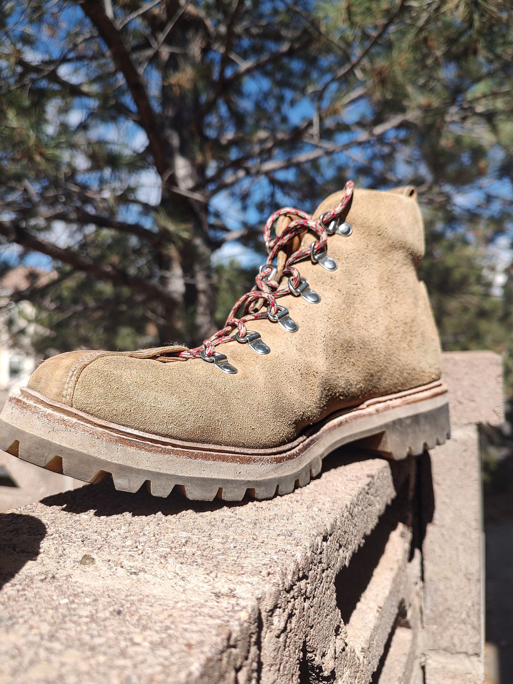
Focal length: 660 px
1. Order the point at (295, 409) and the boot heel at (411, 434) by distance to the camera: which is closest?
I'd say the point at (295, 409).
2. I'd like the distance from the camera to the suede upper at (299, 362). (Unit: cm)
Close to 42.6 centimeters.
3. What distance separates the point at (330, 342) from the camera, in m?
0.442 meters from the camera.
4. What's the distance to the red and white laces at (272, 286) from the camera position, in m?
I'd estimate 0.462 meters.
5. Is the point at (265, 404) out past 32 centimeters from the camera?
Yes.
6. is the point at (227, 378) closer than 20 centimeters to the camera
No.
